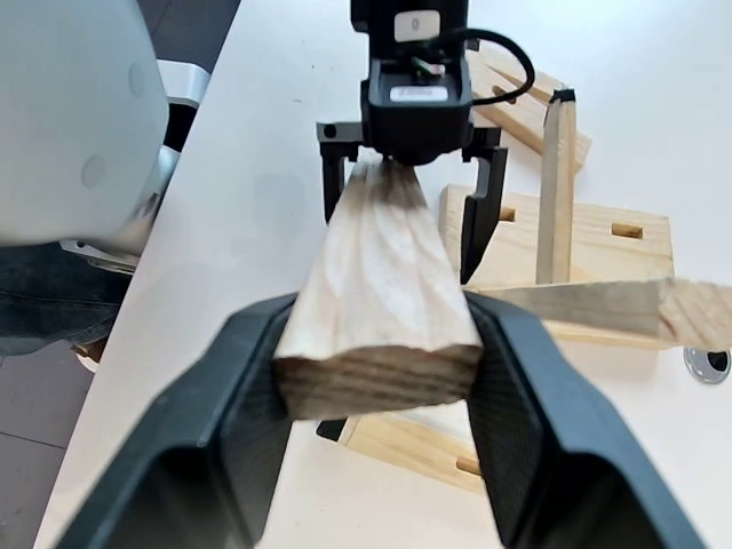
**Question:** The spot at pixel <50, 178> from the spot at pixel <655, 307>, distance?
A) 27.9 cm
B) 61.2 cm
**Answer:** A

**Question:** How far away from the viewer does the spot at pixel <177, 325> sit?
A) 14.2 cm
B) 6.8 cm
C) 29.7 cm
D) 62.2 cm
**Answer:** C

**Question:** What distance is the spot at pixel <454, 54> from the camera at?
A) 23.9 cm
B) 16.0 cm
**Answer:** B

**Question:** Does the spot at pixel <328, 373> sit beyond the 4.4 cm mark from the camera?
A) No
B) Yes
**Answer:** B

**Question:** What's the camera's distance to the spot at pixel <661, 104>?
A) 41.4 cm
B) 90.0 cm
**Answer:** A

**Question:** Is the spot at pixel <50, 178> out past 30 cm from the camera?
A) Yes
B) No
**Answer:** B

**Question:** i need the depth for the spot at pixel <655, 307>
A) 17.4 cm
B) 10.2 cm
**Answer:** B

